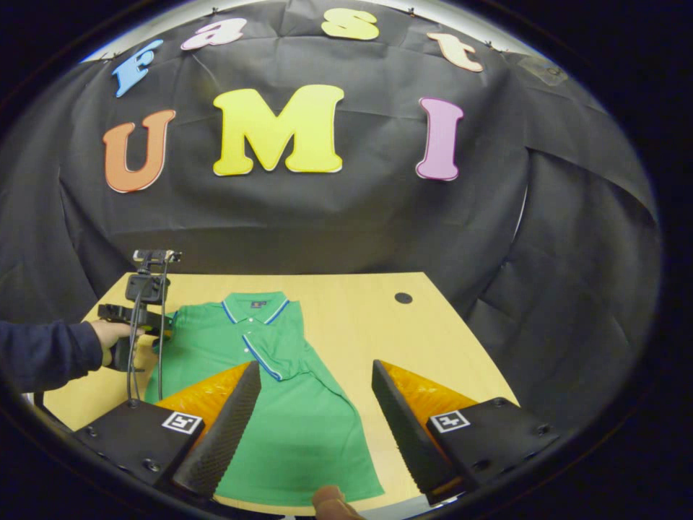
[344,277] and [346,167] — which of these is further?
[344,277]

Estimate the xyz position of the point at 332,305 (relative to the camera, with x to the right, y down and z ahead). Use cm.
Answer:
(-3.6, 13.8, 60.4)

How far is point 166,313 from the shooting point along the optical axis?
1.502ft

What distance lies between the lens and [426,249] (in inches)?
30.16

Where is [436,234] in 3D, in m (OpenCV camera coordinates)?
(0.306, -0.098, 0.738)

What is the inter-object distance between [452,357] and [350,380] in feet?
0.816

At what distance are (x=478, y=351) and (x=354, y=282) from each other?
44.5 cm

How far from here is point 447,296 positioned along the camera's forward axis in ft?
2.905

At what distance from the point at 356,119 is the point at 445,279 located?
698 millimetres

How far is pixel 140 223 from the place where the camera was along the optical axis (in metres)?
0.503

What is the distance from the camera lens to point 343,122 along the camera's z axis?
520 millimetres

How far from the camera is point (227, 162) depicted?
0.514 metres

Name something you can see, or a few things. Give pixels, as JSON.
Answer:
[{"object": "dark sleeve", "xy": [35, 354]}]

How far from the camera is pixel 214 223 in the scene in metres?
0.580

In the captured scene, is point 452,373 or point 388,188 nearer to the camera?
point 452,373

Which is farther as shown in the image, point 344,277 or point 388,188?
point 344,277

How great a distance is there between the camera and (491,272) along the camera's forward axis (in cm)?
82.6

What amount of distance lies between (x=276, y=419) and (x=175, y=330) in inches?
13.50
